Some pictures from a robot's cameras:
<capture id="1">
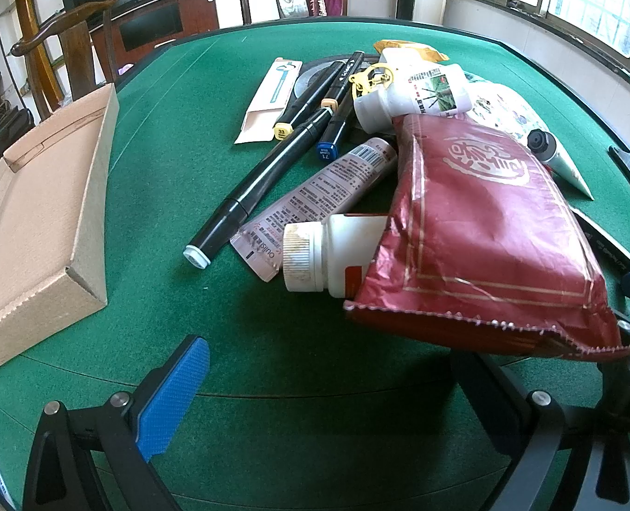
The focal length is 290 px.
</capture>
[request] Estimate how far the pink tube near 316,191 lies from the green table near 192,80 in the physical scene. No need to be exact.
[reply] Best guess: 288 mm.
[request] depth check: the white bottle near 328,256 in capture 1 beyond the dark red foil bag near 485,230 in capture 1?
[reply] Yes
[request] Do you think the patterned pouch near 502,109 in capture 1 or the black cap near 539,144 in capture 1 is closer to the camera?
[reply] The black cap, I think.
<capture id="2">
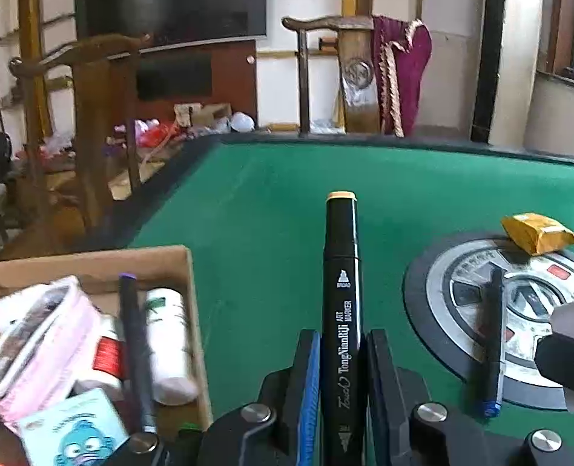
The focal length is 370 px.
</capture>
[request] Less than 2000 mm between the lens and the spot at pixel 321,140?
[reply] Yes
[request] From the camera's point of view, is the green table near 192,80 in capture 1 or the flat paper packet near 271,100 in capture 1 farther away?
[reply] Probably the green table.
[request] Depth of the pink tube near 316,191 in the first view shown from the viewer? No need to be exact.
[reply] Depth: 145 mm.
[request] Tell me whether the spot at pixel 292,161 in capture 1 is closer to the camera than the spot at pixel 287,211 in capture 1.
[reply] No
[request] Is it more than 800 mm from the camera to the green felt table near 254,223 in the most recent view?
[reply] No
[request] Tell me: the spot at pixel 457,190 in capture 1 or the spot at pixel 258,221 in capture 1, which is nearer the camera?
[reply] That's the spot at pixel 457,190 in capture 1.
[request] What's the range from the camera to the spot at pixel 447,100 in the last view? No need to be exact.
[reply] About 2033 mm from the camera.
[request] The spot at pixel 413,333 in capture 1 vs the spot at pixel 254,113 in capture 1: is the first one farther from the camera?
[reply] No
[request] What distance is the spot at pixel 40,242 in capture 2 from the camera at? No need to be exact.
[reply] It's roughly 925 mm from the lens.
